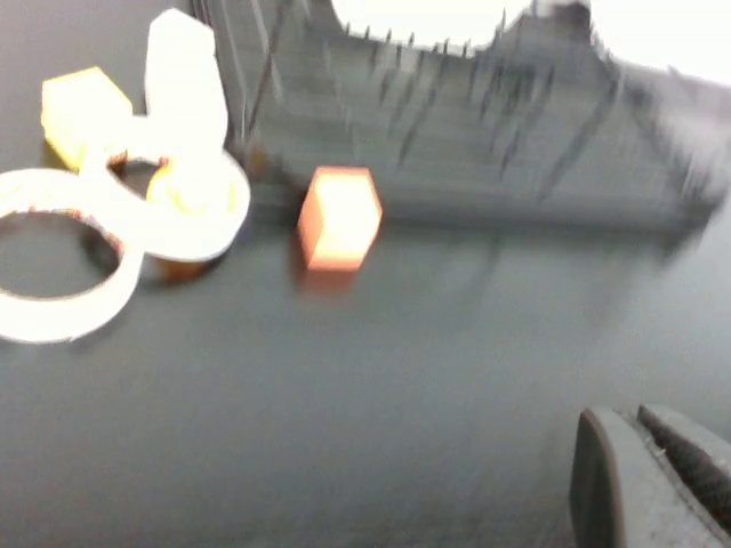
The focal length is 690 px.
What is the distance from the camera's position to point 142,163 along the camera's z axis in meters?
0.430

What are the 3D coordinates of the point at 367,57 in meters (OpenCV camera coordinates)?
(0.005, -0.190, 0.569)

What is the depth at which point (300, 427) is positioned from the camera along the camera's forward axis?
0.358 metres

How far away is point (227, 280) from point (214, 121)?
11.4cm

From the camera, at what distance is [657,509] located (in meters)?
0.081

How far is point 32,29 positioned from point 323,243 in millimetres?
253

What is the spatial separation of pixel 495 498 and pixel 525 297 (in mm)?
159

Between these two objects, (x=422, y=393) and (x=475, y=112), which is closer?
(x=422, y=393)

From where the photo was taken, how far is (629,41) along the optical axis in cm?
76.1

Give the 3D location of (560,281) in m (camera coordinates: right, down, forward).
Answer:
(0.145, -0.006, 0.508)

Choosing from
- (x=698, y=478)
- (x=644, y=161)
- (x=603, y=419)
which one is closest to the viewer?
(x=698, y=478)

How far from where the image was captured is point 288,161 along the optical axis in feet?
1.416

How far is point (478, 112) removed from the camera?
581mm

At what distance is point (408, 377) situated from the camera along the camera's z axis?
1.325 feet

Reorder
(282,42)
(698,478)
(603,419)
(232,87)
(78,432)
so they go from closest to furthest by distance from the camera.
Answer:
1. (698,478)
2. (603,419)
3. (78,432)
4. (232,87)
5. (282,42)

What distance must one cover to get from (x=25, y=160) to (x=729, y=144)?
0.692m

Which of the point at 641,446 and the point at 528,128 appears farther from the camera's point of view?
the point at 528,128

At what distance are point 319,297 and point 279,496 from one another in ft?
0.418

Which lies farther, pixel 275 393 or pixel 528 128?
pixel 528 128

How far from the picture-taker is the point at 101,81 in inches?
16.13

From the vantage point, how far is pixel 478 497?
37.2cm

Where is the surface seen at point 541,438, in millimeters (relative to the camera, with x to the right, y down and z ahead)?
(107, 89, 412)

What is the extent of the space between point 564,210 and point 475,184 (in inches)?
3.34
